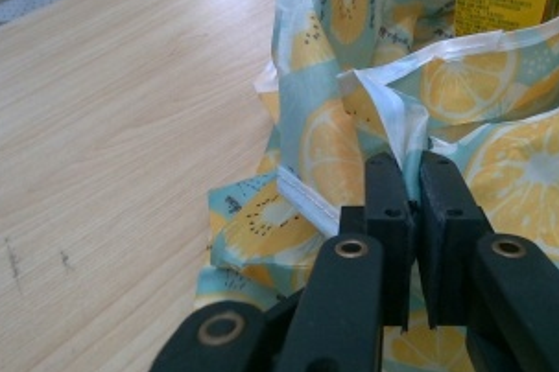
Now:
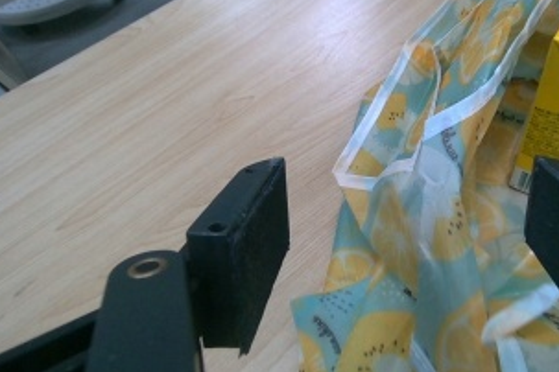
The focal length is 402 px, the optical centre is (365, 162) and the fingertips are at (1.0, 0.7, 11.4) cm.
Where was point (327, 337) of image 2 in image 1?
[235, 211]
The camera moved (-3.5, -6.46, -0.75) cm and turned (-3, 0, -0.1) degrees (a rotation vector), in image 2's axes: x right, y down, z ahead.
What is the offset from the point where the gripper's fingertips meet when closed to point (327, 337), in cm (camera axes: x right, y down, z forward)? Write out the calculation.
Match in image 1: (235, 211)
Lens distortion: small
Without the rotation = (235, 211) rotated by (3, 0, 0.1) degrees = (236, 190)
Shift in y = 190 - 337 = -147 px
Pixels from centre = 190 - 162 = 28 px
Depth = (focal length · move down - pixels from centre · move ahead) / shift = (402 · (-6.46) - 28 · (-0.75)) / (-147) = (-2596.92 - (-21)) / (-147) = -2575.92 / (-147) = 17.5 cm
Right of the camera = (x - centre x) · depth / focal length = (327 - 365) · 17.5 / 402 = -1.7 cm
Down from the camera = (y - centre y) · depth / focal length = (337 - 162) · 17.5 / 402 = 7.6 cm
From the fingertips = (right, down, depth) - fingertips = (-1.7, 7.6, 17.5) - (1.0, 0.7, 11.4) = (-2.7, 6.9, 6.1) cm
Is that point where the fingertips would close? no
